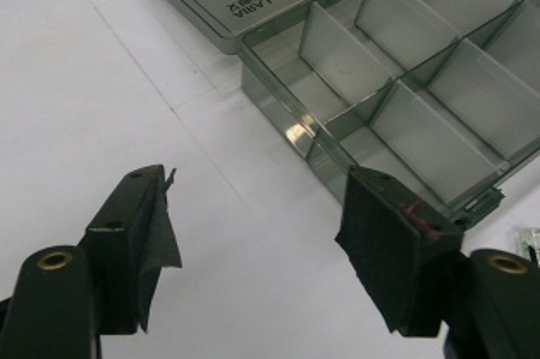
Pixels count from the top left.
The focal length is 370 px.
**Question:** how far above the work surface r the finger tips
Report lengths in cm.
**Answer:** 8.0 centimetres

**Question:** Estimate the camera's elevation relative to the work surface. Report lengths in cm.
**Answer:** 18.7 centimetres

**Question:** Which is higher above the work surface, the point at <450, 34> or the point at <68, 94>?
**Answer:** the point at <450, 34>

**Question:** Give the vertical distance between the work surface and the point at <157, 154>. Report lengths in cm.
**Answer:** 0.0 centimetres

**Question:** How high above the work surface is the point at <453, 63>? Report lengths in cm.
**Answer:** 2.9 centimetres

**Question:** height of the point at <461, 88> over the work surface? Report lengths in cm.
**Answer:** 2.0 centimetres

